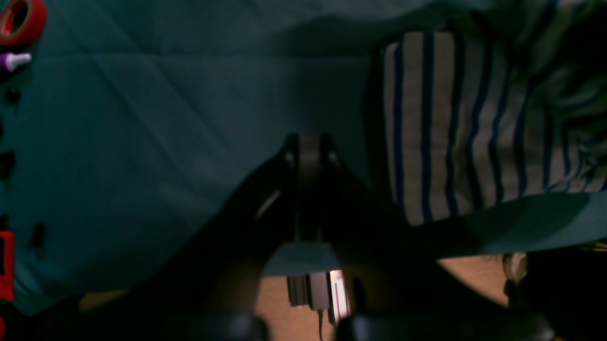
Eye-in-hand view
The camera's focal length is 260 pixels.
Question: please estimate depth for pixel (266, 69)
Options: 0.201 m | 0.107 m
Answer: 0.201 m

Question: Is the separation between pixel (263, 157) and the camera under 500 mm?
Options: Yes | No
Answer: Yes

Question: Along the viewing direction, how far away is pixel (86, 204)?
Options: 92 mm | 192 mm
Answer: 192 mm

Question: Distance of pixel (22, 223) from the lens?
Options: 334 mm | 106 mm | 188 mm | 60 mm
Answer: 188 mm

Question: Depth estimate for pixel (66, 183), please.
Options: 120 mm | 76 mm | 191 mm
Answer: 191 mm

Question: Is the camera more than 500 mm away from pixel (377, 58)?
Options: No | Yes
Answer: No

